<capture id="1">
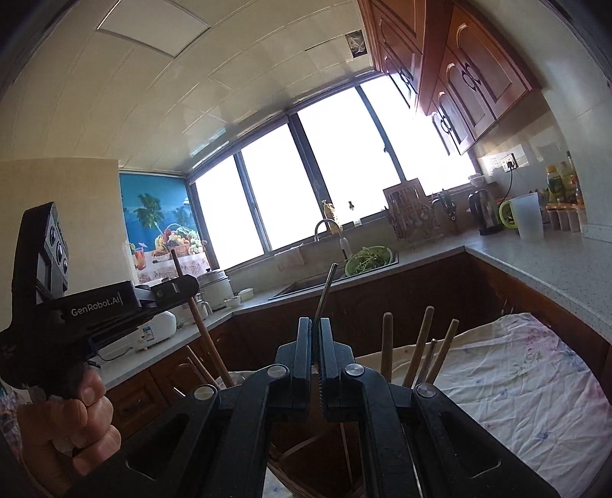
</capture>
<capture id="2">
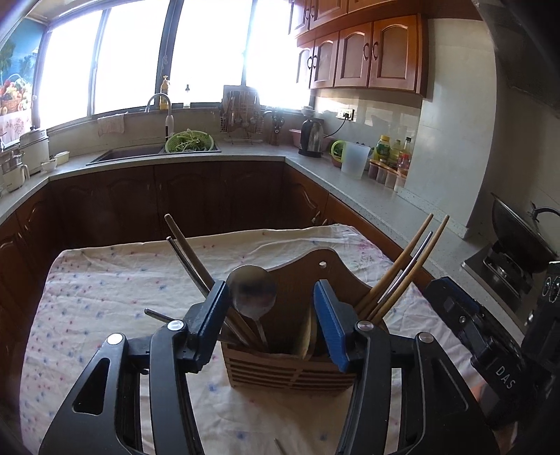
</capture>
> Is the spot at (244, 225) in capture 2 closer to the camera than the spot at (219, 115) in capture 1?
yes
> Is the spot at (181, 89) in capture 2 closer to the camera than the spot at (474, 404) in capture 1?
no
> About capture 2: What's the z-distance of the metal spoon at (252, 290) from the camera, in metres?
0.13 m
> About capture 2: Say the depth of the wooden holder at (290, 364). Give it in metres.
0.16 m
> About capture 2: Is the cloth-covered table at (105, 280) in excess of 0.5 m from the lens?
no
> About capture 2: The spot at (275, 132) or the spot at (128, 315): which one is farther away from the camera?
the spot at (275, 132)
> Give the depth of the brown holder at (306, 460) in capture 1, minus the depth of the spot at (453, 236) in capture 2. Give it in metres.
-0.40 m
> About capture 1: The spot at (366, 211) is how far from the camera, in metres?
1.78 m
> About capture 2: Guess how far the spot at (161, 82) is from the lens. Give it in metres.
1.25 m
